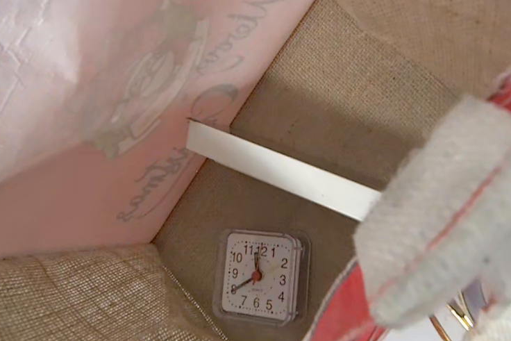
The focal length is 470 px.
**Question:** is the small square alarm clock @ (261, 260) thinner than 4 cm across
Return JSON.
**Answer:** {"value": false}

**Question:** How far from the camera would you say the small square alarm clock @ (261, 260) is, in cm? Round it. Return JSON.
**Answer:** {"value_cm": 31}

